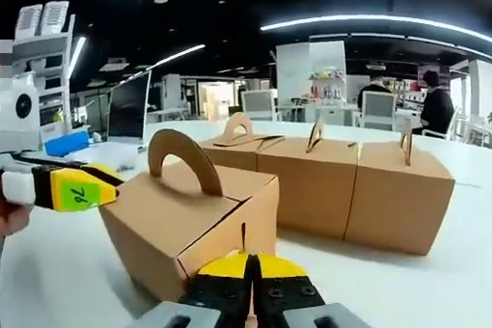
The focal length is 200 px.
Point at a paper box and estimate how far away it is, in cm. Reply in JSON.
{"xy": [315, 169], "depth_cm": 17.9}
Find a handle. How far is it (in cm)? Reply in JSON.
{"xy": [167, 142], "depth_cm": 11.1}
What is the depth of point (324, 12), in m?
2.73
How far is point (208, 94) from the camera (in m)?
4.87
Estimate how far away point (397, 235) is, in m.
0.14
